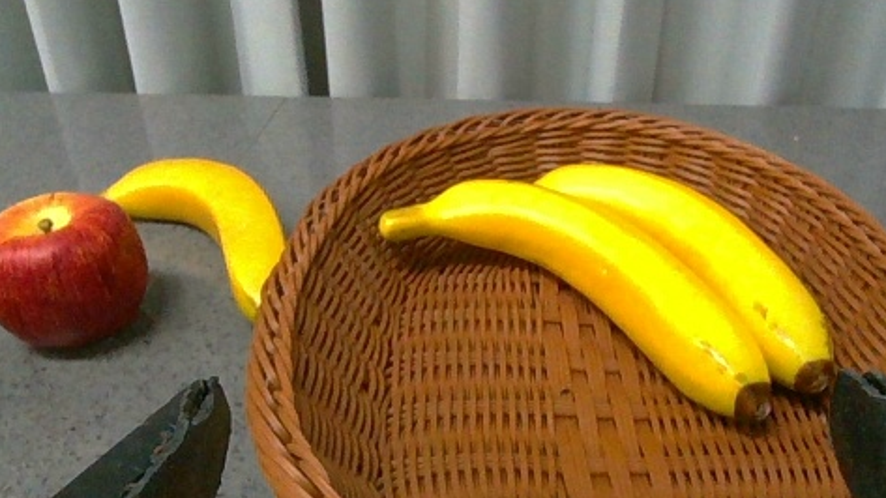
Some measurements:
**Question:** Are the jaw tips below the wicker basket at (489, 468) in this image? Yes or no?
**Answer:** No

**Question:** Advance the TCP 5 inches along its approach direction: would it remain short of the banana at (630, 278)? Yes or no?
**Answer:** Yes

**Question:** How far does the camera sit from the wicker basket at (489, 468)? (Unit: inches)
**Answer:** 10.9 inches

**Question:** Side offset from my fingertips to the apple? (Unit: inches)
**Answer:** Left 7.0 inches

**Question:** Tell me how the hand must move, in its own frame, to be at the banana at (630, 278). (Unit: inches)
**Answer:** Right 2.8 inches, down 4.5 inches, forward 7.8 inches

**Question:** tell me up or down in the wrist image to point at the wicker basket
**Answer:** Down

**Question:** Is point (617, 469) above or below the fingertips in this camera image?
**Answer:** Below

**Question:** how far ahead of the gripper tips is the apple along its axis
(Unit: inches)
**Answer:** 7.8 inches

